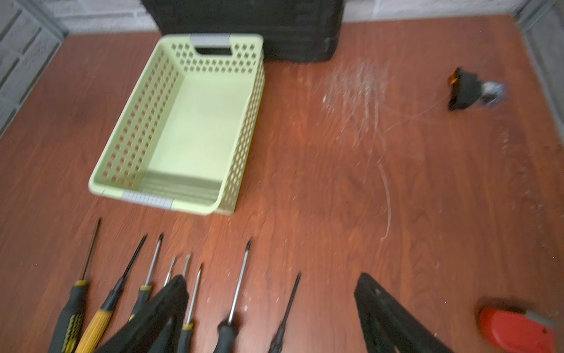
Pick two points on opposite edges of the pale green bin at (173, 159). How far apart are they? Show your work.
Actual span ≈ 29.3 cm
Opposite edges: (159, 207), (199, 34)
Span in the image = √((199 − 159)² + (207 − 34)²) = 178 px
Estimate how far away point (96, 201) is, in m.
0.38
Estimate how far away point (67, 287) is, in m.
0.33
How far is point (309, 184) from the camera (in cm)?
32.3
